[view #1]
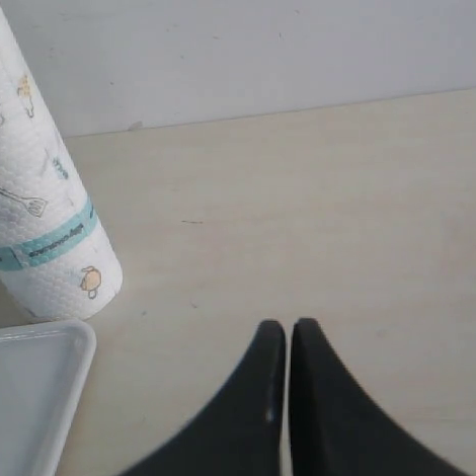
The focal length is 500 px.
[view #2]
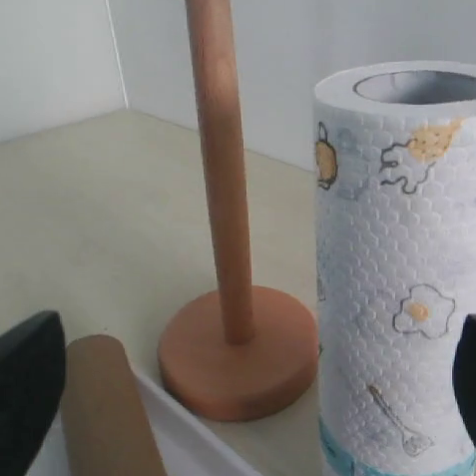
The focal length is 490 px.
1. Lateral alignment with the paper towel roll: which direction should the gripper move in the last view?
right
